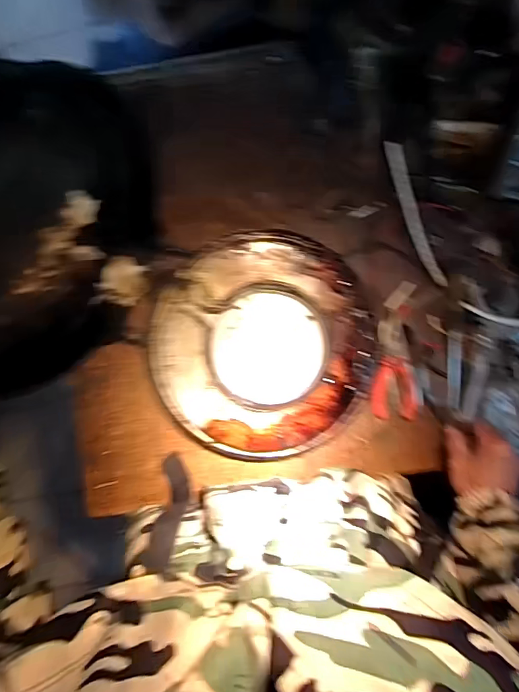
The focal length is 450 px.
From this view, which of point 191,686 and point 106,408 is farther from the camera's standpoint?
point 106,408

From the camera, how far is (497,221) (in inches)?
23.53

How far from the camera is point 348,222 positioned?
0.636 meters

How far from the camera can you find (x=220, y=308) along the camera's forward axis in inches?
22.81

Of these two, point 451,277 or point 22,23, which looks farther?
point 22,23

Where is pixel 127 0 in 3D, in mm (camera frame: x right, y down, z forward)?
(-437, -1148, 1420)

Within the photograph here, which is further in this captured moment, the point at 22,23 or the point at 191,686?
the point at 22,23

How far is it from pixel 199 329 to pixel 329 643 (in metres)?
0.384

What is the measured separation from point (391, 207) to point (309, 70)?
22.1 cm

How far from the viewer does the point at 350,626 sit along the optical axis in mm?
283

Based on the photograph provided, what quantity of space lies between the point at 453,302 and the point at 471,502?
25.7 centimetres

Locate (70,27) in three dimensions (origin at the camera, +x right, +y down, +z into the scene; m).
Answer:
(-0.635, -1.070, 1.438)

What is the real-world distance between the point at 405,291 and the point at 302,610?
460 millimetres

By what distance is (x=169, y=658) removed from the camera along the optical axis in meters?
0.254

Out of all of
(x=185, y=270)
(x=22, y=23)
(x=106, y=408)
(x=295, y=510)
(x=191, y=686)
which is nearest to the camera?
(x=191, y=686)

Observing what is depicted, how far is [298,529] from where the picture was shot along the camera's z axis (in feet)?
1.502

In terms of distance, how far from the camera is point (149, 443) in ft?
2.119

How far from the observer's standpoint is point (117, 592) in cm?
32.8

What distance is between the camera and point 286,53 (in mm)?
604

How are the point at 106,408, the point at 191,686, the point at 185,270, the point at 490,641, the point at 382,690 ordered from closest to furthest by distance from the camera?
the point at 191,686
the point at 382,690
the point at 490,641
the point at 185,270
the point at 106,408

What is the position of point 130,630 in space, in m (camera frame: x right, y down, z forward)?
(-0.082, 0.179, 0.288)

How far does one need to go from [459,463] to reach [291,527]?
0.238m

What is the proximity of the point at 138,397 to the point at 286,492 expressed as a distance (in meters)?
0.267
